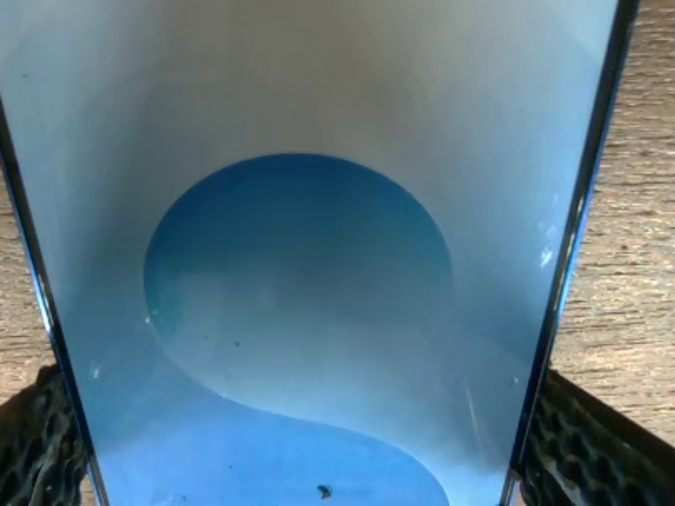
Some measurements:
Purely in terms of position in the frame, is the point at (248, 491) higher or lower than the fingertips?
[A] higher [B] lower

[B]

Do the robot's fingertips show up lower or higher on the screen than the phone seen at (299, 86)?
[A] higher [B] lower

[B]

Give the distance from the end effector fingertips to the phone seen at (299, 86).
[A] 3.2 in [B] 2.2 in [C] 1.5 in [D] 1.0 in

[B]

